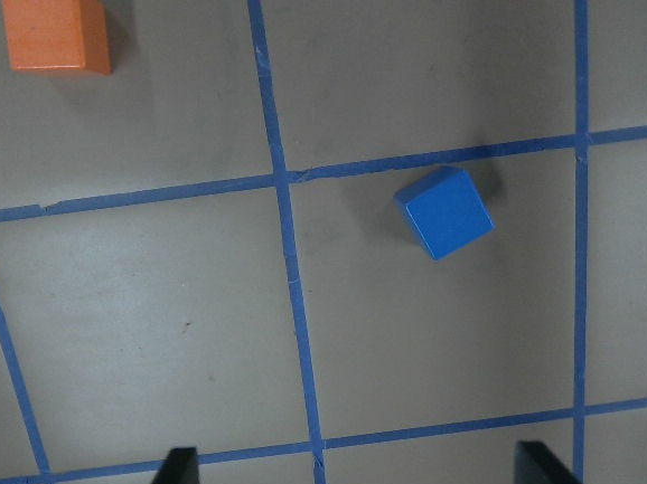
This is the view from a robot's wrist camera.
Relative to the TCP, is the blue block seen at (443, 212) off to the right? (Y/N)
Y
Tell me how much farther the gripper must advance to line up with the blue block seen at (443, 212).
Approximately 215 mm.
